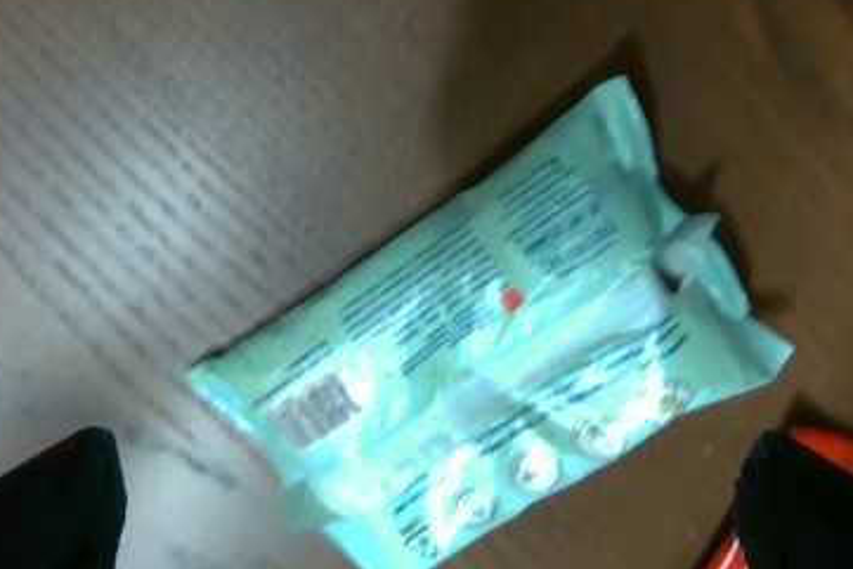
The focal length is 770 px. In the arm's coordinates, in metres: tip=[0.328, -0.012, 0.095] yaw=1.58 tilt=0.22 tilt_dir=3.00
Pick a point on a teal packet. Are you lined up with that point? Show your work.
Teal packet: pixel (537, 324)
Where the gripper would land: (408, 254)
Error right in the picture: about 0.031 m
Error up in the picture: about -0.015 m
Picture right, in the arm's axes = (cos(yaw), sin(yaw)) = (cos(1.58), sin(1.58)) = (-0.009, 1.000)
Picture up, in the arm's axes = (-sin(yaw), cos(yaw)) = (-1.000, -0.009)
Move = error right * picture right + error up * picture up = 0.031 * (-0.009, 1.000) + (-0.015) * (-1.000, -0.009) = (0.015, 0.031) m
Goal = tip + move = (0.328, -0.012) + (0.015, 0.031) = (0.343, 0.019) m
Distance to move = sqrt(0.015^2 + 0.031^2) = 0.034 m
Lined up (within 0.02 m)? 0.034 >= 0.02, so no
